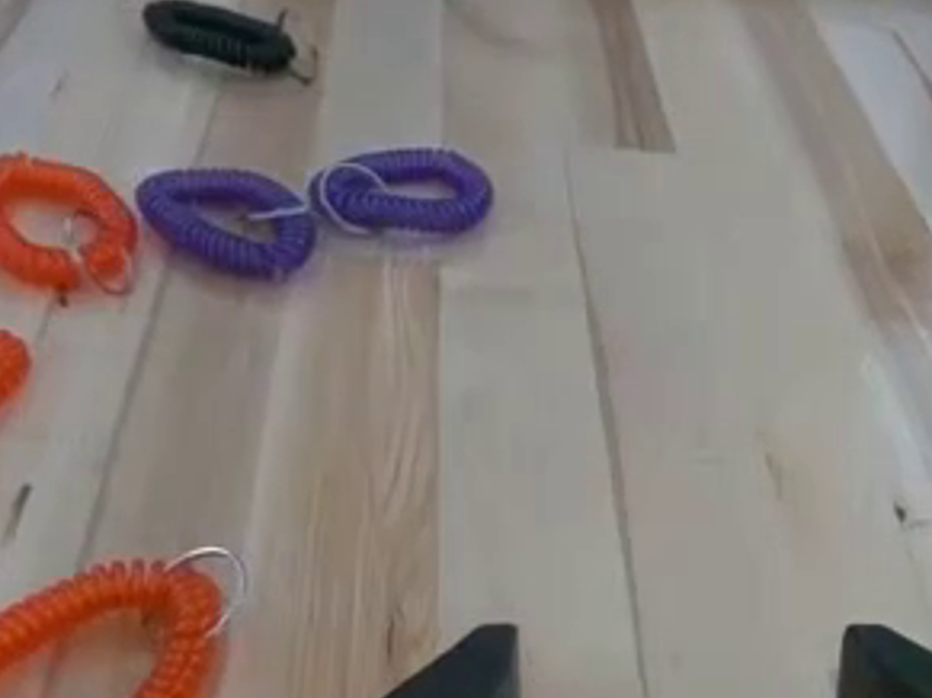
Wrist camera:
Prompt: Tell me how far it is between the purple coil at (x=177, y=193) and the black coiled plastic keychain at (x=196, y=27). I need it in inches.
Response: 4.5 in

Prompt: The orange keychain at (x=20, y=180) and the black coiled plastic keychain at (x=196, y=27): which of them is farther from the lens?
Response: the black coiled plastic keychain

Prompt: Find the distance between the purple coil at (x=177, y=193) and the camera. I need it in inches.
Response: 12.6 in

